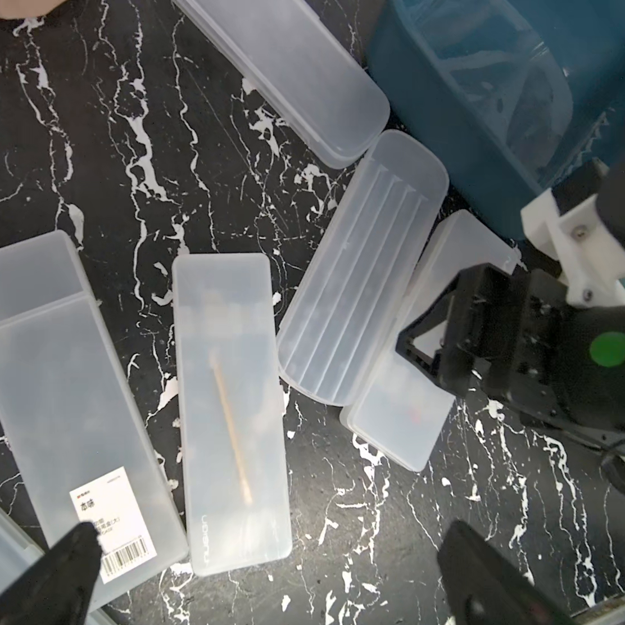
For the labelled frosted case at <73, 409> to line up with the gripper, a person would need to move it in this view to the right.
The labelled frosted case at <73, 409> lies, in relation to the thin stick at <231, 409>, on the left side of it in the image.
